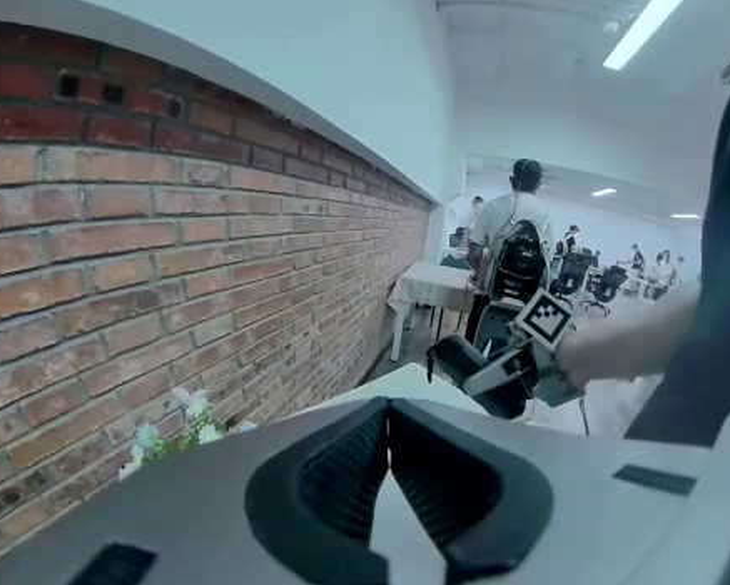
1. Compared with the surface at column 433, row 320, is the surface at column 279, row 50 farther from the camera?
No
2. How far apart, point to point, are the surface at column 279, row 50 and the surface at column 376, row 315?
Approx. 1.55 m
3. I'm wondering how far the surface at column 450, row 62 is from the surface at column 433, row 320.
Approx. 2.81 m
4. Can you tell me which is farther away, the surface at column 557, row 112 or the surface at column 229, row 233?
The surface at column 557, row 112
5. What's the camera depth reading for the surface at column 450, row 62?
Approx. 1.87 m
